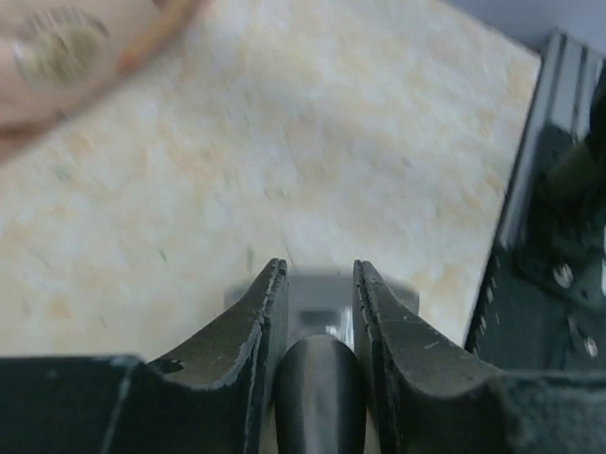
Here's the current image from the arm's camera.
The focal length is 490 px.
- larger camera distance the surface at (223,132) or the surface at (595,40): surface at (595,40)
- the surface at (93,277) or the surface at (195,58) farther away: surface at (195,58)
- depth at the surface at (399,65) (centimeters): 47
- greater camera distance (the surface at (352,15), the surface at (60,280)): surface at (352,15)
